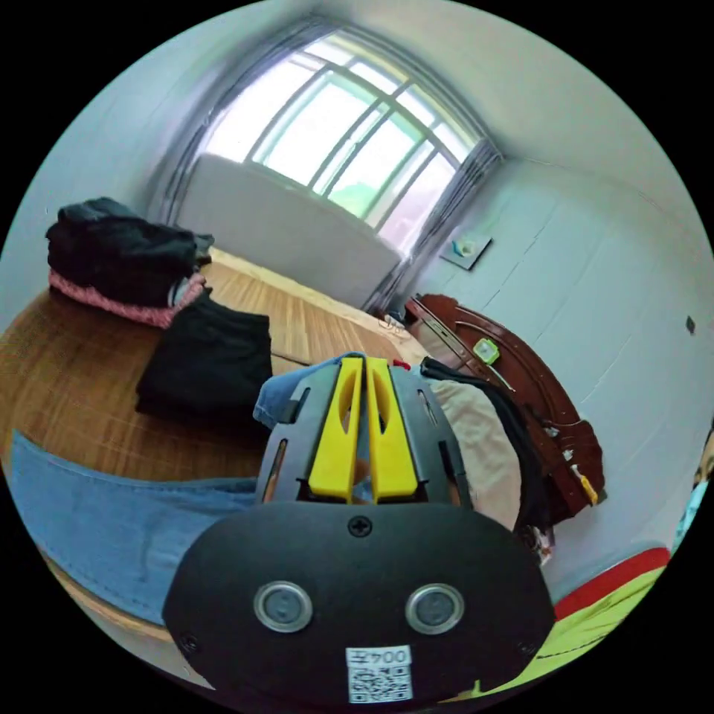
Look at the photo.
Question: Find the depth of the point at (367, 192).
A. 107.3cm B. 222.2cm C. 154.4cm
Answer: B

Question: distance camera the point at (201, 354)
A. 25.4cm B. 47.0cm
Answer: B

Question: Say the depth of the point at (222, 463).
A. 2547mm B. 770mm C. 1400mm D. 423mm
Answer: D

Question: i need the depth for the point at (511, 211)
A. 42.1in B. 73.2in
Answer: B

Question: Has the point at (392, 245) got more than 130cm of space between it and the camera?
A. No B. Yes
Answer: B

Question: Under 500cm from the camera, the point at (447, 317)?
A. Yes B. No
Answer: A

